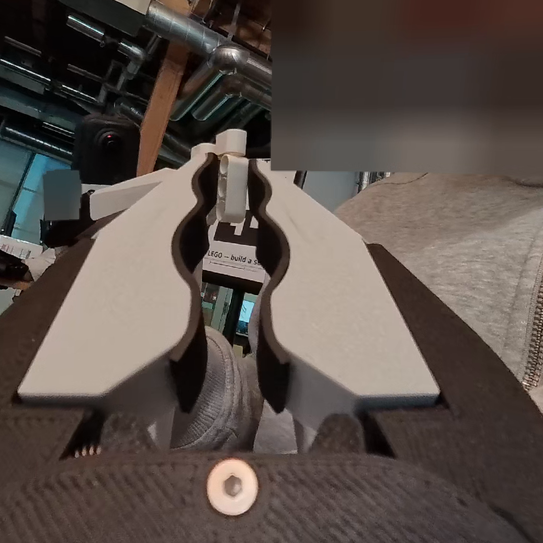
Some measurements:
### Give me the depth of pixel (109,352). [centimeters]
7.1 centimeters.

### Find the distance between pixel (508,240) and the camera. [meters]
0.233 meters.

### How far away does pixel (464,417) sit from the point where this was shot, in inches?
2.7 inches.

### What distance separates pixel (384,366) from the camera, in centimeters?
7.4 centimeters.

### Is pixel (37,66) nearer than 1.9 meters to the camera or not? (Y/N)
N.

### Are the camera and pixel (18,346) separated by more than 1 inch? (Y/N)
Y.

